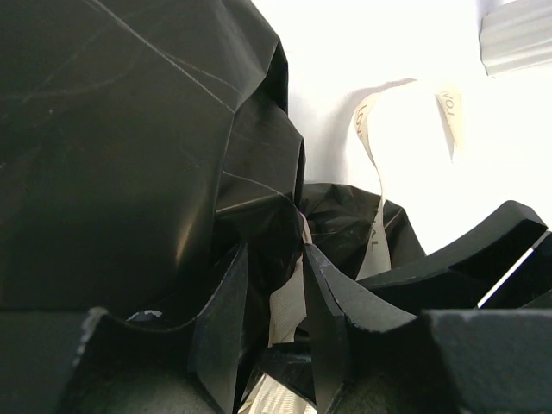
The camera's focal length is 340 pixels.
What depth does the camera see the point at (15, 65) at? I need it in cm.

Approximately 8.1 centimetres.

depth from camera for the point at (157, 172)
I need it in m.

Approximately 0.099 metres.

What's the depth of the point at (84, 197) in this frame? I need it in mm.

Approximately 88 millimetres.

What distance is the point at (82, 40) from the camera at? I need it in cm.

Approximately 8.9 centimetres.

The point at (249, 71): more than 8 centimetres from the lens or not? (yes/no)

Yes.

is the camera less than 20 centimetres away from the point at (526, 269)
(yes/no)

Yes.

